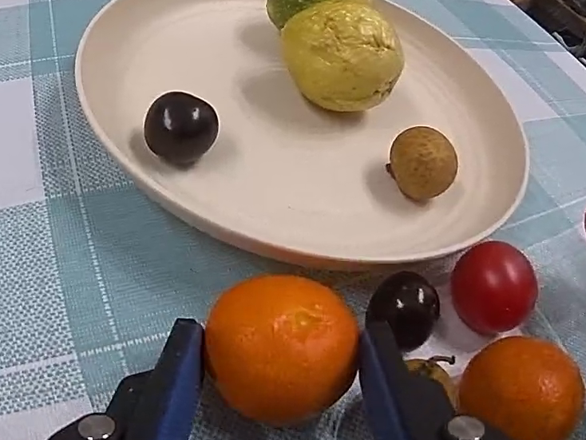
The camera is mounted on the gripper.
<question>If this photo were rotated 90 degrees clockwise, would the orange located at 283,358 end up above or below the dark plum?</question>
<answer>below</answer>
<question>If a cover slid in from the right edge of the image, would the brown longan be hidden before or after the dark plum?</question>
<answer>before</answer>
<question>Someone says the dark plum is farther from the camera than the orange located at 283,358. Are they right?</question>
<answer>yes</answer>
<question>If motion from the orange located at 283,358's position to the brown longan's position continued one more equal step, would it end up to the left or right of the brown longan?</question>
<answer>right</answer>
<question>If you stood where the camera is, facing the same way, which way, right or left, would you turn your head to look straight at the cream plate located at 168,26?</question>
<answer>left</answer>
<question>A helper must lay a rope straight from the camera to one object. Which requires the shortest rope, the orange located at 283,358 or the dark plum?</question>
<answer>the orange</answer>
